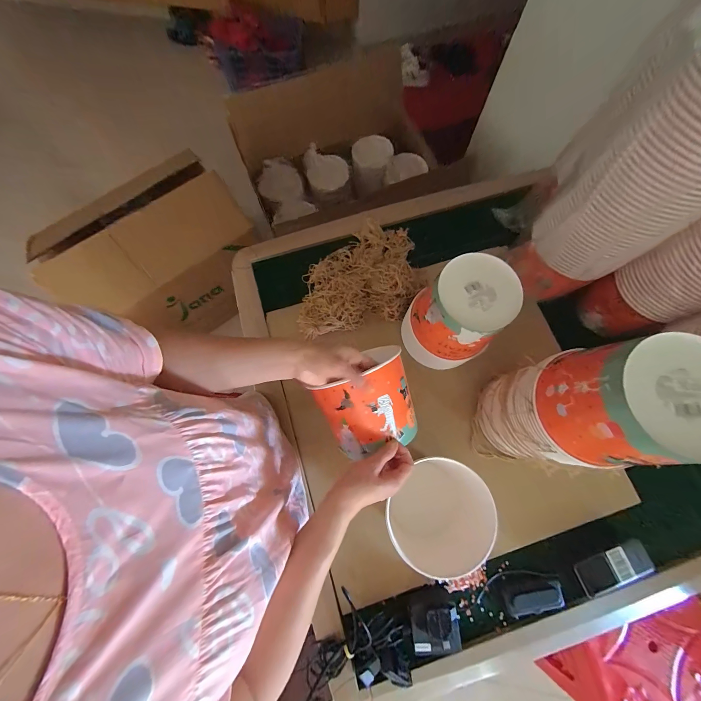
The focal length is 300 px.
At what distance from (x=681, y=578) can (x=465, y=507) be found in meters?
0.439

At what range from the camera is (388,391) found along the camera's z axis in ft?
1.427

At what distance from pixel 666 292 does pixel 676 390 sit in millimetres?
309

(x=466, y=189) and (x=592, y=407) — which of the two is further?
(x=466, y=189)

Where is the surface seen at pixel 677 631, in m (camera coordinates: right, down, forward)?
(0.735, 0.631, 0.679)

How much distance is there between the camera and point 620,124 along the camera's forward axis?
0.419 meters

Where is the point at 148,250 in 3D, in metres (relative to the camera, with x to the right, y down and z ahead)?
(-0.699, -0.345, 1.046)

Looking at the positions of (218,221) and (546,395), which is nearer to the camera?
(546,395)

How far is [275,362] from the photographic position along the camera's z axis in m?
0.392

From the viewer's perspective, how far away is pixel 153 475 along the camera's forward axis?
0.235 metres

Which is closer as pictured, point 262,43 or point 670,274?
point 670,274

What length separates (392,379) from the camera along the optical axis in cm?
44.0

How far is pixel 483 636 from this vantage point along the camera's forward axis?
52.5cm

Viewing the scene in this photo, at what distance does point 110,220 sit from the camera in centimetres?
102.3

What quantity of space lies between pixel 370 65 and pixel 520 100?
22.15 inches

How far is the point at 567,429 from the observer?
38.3 cm

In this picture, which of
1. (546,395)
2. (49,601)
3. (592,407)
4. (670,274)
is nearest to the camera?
(49,601)

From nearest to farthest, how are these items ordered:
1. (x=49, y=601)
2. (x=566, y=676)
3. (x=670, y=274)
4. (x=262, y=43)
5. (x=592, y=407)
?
(x=49, y=601), (x=592, y=407), (x=670, y=274), (x=566, y=676), (x=262, y=43)

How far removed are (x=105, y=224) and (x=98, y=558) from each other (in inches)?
46.80

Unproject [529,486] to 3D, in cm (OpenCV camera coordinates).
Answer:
(34.8, 26.5, 58.7)

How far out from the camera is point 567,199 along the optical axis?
0.469m

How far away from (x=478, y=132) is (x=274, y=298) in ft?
3.367

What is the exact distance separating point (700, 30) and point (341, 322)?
1.836 ft
